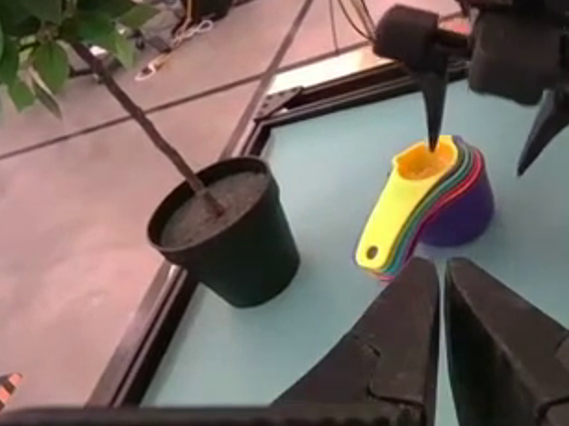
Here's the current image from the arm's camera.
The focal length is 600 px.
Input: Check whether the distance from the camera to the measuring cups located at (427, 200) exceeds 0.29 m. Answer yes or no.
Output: yes
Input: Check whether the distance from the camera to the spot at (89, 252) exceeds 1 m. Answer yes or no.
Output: yes
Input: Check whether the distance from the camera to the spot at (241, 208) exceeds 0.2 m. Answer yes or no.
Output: yes
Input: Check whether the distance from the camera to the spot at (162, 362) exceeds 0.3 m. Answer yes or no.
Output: yes
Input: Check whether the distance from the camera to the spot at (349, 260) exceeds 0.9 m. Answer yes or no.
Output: no
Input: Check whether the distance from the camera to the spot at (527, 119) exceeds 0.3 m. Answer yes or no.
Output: yes
